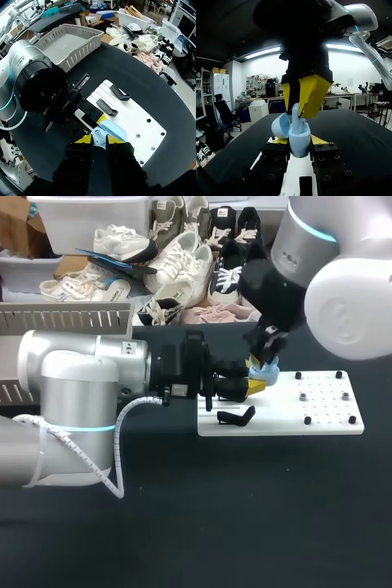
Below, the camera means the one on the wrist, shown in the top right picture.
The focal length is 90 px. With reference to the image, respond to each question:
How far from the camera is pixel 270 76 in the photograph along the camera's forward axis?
3.19 metres

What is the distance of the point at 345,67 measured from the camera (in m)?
2.72

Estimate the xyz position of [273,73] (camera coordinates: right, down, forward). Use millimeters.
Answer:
(-804, -971, 3175)

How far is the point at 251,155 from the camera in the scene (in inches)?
7.91

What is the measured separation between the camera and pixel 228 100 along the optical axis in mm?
2703

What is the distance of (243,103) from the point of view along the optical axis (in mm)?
3247

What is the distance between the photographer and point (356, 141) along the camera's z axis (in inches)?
8.30

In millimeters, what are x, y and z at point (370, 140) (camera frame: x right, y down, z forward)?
(262, 145, 180)

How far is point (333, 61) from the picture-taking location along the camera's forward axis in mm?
2797

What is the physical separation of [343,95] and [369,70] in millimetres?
2284

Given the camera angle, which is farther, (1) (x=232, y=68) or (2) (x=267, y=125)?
(1) (x=232, y=68)

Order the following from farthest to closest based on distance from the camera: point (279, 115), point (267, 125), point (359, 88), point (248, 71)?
point (248, 71)
point (359, 88)
point (279, 115)
point (267, 125)

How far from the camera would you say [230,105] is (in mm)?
2763

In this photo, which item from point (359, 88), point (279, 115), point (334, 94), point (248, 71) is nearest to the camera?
point (279, 115)

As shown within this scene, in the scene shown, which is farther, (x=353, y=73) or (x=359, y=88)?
(x=353, y=73)

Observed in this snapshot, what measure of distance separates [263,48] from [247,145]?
334.3 cm

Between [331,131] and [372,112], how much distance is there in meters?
2.81

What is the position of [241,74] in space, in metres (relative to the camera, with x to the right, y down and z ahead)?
(-2.475, -1.132, 3.366)

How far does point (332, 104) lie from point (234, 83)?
4002 mm

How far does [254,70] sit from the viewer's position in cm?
328.8

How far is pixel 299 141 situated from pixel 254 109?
230.5cm

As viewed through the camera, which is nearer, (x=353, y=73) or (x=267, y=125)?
(x=267, y=125)

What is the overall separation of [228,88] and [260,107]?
6.593ft
